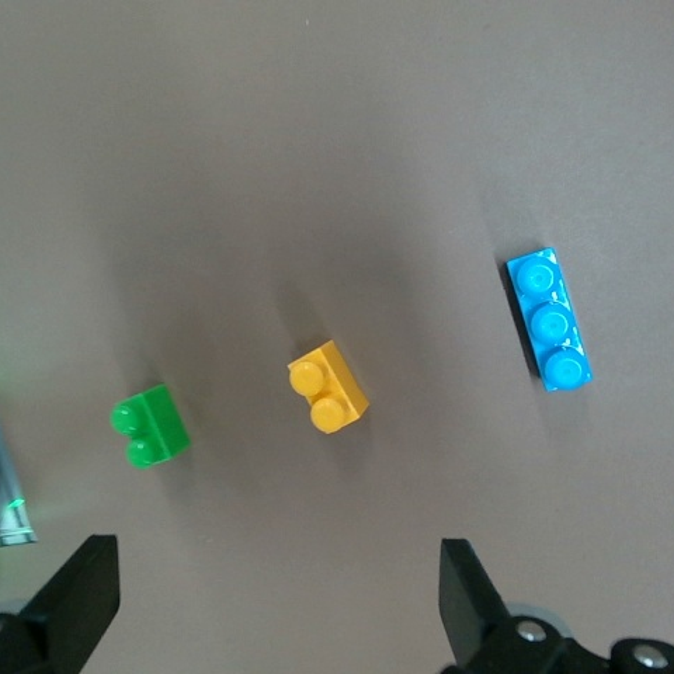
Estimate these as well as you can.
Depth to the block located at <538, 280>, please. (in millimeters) 348 mm
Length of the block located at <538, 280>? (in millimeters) 93 mm
